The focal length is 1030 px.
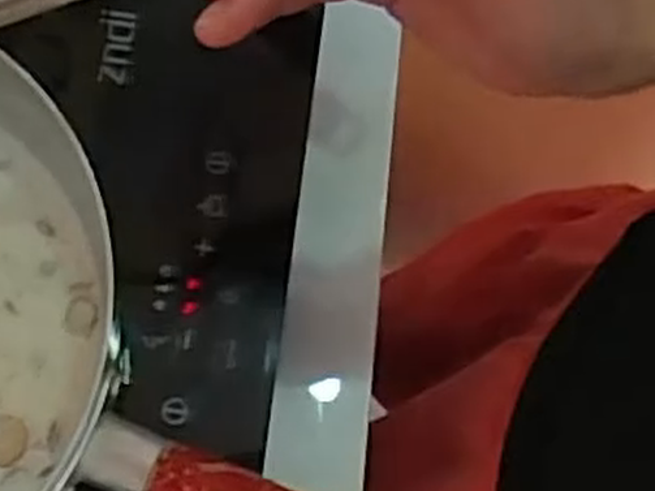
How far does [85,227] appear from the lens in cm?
40.9

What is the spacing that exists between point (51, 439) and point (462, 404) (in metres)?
0.23

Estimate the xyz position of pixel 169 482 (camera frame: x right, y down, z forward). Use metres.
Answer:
(-0.050, 0.074, 0.320)

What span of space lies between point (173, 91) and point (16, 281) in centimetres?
12.7

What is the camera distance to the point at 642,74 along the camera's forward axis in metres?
0.32

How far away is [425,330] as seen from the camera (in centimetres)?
69.0

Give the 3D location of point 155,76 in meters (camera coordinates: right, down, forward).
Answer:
(-0.080, -0.078, 0.467)

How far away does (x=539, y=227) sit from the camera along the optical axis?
64.0cm

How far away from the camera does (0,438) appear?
0.38 meters

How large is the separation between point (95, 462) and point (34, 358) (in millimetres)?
77

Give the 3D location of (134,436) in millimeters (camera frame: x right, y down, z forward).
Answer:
(-63, 62, 333)

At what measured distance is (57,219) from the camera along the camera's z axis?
0.41 metres

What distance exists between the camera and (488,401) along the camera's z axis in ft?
1.66

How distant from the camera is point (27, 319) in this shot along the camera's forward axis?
0.40 meters

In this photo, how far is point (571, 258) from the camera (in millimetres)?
543
